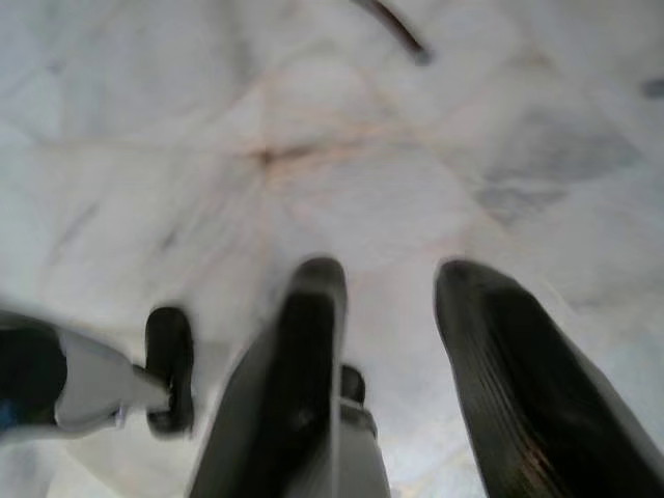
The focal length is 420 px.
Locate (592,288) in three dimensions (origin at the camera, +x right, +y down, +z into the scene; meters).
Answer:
(0.391, 0.067, 0.624)

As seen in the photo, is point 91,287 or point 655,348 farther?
point 91,287

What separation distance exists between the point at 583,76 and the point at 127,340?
97.3 centimetres

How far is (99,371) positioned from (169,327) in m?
0.217

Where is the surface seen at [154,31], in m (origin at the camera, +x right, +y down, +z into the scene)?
(-0.368, -0.442, 0.869)

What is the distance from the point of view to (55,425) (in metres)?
0.364

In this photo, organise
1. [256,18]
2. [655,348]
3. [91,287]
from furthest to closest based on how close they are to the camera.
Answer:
[256,18]
[91,287]
[655,348]

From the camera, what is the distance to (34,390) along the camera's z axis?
33.9 cm

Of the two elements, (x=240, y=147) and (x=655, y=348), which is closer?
(x=655, y=348)

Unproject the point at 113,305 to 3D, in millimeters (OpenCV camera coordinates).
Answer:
(-366, 103, 703)

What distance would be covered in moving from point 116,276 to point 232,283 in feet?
0.680

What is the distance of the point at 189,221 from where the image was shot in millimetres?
718

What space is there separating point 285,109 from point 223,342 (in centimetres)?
41.8

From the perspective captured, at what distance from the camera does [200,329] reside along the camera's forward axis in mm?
678

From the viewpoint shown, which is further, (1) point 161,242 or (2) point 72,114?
(2) point 72,114

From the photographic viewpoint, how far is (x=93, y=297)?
711 mm

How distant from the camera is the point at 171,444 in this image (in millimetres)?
652

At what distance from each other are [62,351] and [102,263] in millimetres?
394

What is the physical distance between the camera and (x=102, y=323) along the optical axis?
27.55 inches

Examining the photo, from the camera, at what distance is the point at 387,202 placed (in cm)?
68.6

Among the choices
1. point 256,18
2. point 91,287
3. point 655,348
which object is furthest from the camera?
point 256,18

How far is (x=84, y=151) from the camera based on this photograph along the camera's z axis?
0.822 meters

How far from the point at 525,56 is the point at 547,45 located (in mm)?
64
